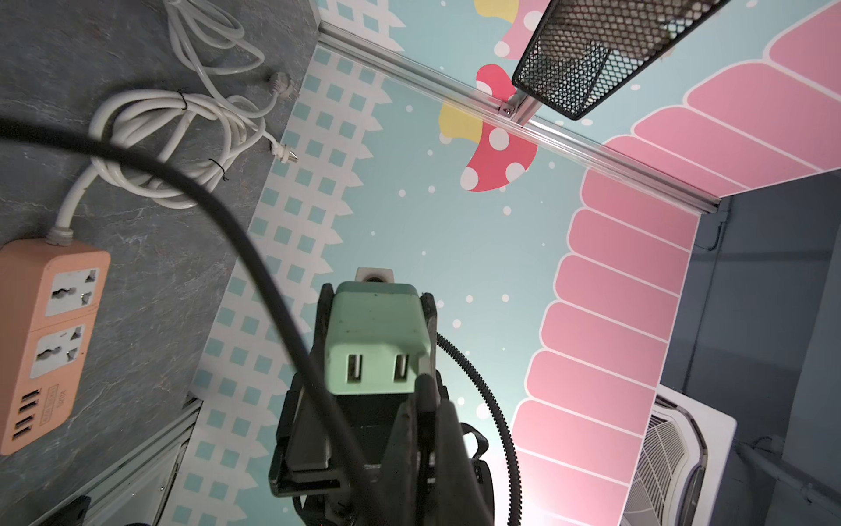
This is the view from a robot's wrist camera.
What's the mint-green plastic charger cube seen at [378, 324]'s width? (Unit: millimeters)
42 millimeters
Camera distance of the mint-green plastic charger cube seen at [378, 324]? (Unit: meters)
0.124 meters
